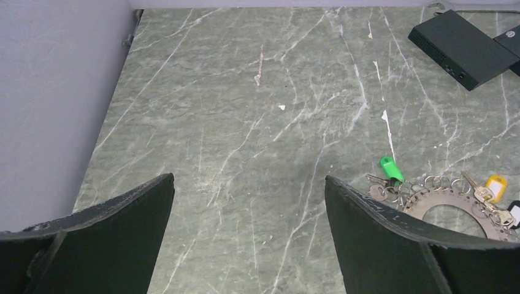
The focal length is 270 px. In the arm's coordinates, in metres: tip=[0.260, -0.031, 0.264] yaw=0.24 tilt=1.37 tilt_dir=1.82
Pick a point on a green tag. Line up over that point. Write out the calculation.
Green tag: pixel (389, 165)
Where the gripper would land: (259, 243)
Error right in the image ≈ 0.200 m
Error up in the image ≈ 0.114 m
Image right, in the arm's axes = (cos(yaw), sin(yaw)) = (cos(0.24), sin(0.24)) = (0.971, 0.238)
Image up, in the arm's axes = (-sin(yaw), cos(yaw)) = (-0.238, 0.971)
Move = error right × image right + error up × image up = 0.200 × (0.971, 0.238) + 0.114 × (-0.238, 0.971) = (0.167, 0.158) m
Goal = tip + move = (0.260, -0.031) + (0.167, 0.158) = (0.427, 0.127) m
Distance to move = √(0.167² + 0.158²) = 0.230 m
Already lined up (within 0.02 m)? 0.230 ≥ 0.02, so no
